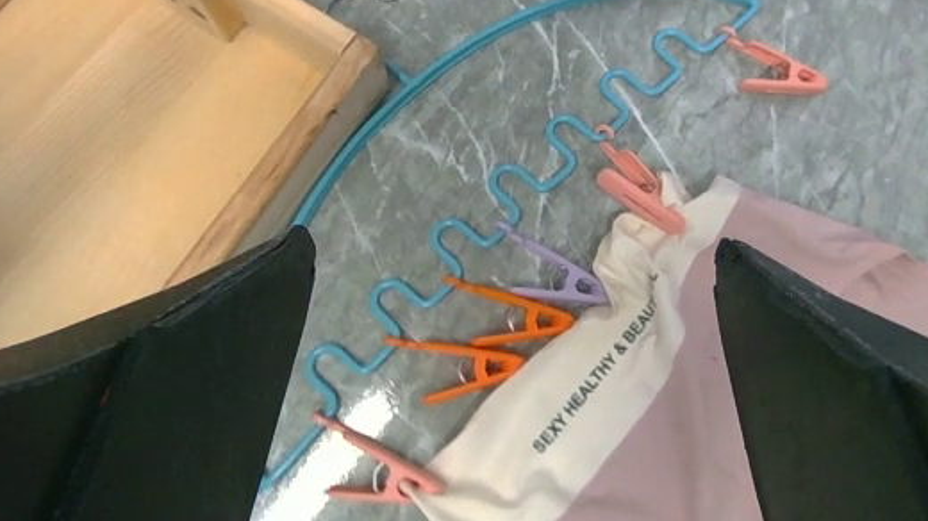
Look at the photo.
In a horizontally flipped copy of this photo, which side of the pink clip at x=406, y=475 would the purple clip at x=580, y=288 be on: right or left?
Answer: left
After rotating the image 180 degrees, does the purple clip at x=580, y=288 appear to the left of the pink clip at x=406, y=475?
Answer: yes
